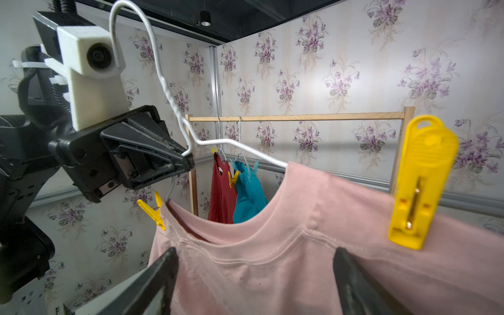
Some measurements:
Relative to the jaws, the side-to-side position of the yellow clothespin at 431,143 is 6.5 centimetres to the right.
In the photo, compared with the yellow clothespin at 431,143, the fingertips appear lower.
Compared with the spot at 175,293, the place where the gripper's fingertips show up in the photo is higher.
